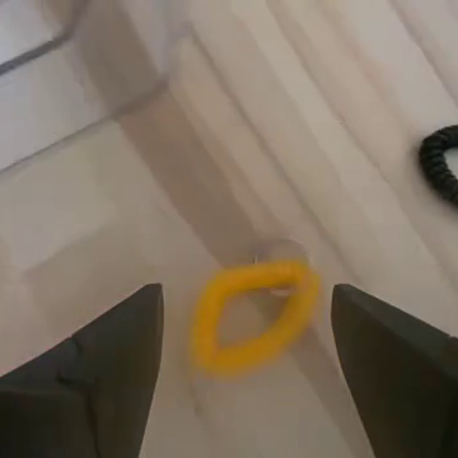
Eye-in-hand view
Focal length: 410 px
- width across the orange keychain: 47 millimeters.
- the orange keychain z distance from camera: 157 millimeters.
